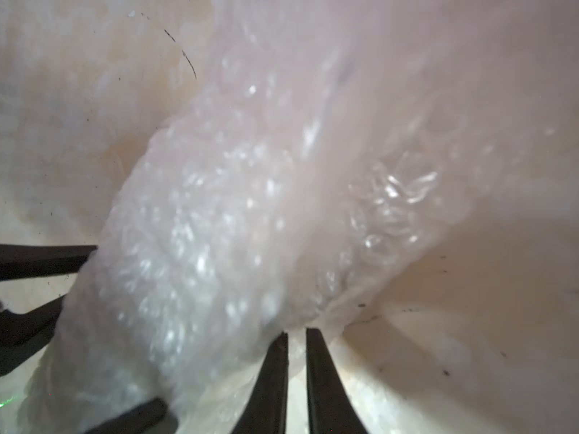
**I'd like to know how much farther the surface at (x=167, y=49) is than the surface at (x=550, y=382) from where the camera is. Reply in plain English.**
It's 82 millimetres deeper.

**I'd like to know how much farther the surface at (x=28, y=201) is than the surface at (x=443, y=307) from where the camera is. Reply in plain English.**
It's 144 millimetres deeper.

**I'd like to know how much farther the surface at (x=59, y=152) is than the surface at (x=30, y=326) from where the camera is. Reply in plain English.**
It's 103 millimetres deeper.

**How far is it from the surface at (x=30, y=326) over to the surface at (x=443, y=307)? Reply in plain English.**
That's roughly 181 millimetres.

**Estimate the camera's range to the surface at (x=453, y=84). Reply in plain English.**
Depth: 94 millimetres.

